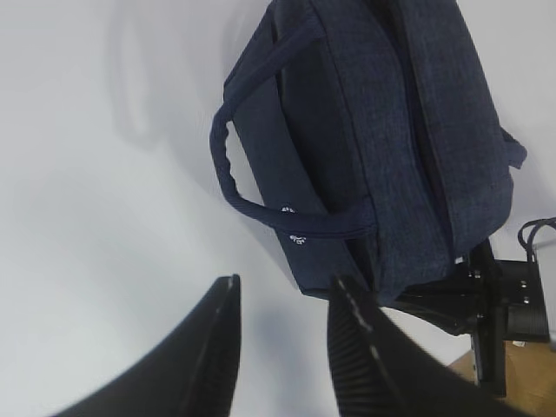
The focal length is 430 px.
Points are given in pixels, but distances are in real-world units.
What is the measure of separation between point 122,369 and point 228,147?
0.218 meters

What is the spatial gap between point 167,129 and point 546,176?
17.92 inches

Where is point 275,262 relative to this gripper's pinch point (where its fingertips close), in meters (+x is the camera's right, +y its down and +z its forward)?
(-0.004, 0.035, 0.296)

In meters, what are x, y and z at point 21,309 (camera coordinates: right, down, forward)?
(-0.209, 0.094, 0.351)

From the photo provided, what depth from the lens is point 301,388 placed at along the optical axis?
15.94 inches

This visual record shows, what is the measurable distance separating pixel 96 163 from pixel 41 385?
187 millimetres

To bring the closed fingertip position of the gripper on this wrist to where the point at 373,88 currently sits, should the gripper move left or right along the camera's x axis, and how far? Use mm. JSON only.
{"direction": "right", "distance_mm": 40}

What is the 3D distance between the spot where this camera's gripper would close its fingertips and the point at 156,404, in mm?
62

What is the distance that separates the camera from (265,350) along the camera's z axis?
0.401 meters

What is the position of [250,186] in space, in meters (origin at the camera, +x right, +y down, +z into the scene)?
(-0.027, -0.008, 0.418)

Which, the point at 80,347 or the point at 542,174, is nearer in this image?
the point at 80,347

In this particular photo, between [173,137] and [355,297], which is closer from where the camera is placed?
[355,297]

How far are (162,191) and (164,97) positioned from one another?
0.298 feet

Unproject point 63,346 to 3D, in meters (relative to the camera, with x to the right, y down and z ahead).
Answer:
(-0.176, 0.125, 0.355)

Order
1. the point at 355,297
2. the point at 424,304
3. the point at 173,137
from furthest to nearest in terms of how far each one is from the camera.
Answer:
the point at 173,137
the point at 424,304
the point at 355,297

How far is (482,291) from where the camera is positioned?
295mm

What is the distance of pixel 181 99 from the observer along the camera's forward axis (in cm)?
41.4

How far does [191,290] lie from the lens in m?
0.391

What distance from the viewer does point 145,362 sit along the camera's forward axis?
7.6 centimetres

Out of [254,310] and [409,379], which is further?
[254,310]

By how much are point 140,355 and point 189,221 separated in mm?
123

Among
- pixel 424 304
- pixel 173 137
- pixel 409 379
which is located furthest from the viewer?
pixel 173 137

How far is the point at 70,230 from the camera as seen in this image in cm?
37.1

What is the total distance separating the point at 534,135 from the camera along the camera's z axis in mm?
533

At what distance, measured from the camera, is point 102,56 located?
40.0cm

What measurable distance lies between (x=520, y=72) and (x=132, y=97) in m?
0.462

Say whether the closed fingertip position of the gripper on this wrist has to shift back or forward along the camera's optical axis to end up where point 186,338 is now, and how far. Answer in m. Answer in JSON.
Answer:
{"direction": "back", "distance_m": 0.037}
